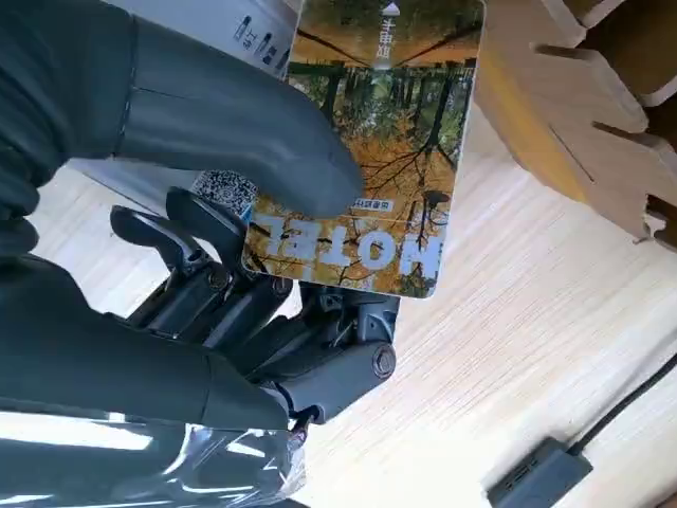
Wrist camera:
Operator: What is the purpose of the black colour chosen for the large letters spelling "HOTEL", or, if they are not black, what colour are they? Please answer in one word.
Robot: White
Operator: How much distance separates the camera from the dark box at <533, 479>? Use centimeters. Just the number.
Robot: 32.1
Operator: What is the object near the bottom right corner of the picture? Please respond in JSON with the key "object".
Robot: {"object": "small dark rectangular device with a black cable"}
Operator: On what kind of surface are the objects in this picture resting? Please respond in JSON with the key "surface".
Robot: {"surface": "light wood-grain surface"}
